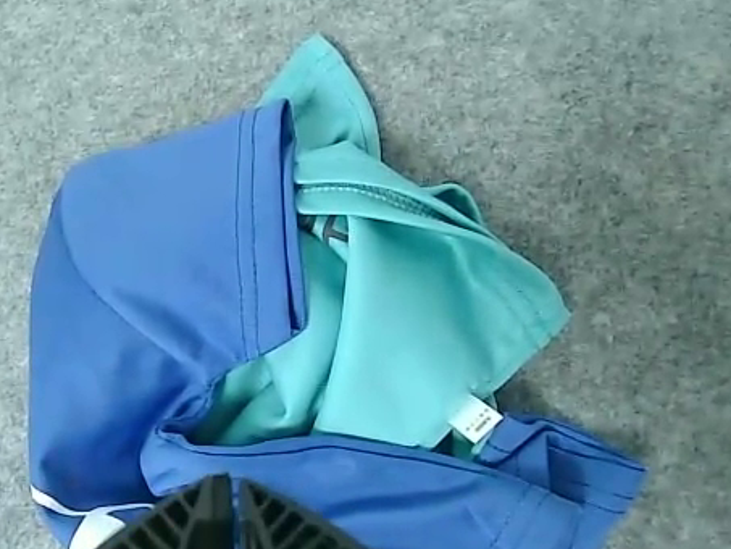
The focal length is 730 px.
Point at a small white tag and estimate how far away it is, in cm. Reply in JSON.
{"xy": [472, 420], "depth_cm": 25.9}
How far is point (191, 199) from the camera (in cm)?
25.4
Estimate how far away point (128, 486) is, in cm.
28.3
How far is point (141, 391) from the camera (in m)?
0.268
